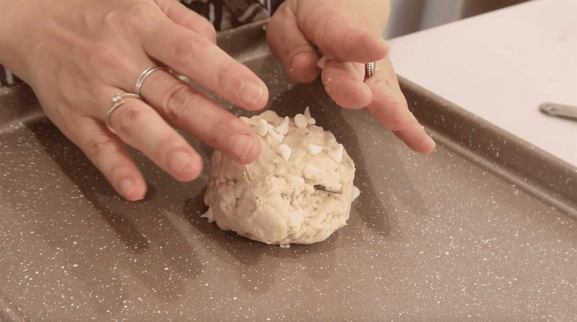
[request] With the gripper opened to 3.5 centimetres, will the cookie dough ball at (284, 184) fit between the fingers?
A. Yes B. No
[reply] B
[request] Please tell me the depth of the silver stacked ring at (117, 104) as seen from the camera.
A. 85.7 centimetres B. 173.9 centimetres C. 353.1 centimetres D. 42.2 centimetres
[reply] D
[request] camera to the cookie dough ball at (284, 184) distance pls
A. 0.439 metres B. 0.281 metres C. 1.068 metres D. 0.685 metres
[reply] A
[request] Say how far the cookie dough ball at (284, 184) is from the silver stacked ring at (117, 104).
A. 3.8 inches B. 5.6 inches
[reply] A
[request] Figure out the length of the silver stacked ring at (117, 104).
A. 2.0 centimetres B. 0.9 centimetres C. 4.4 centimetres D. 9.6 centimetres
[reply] A
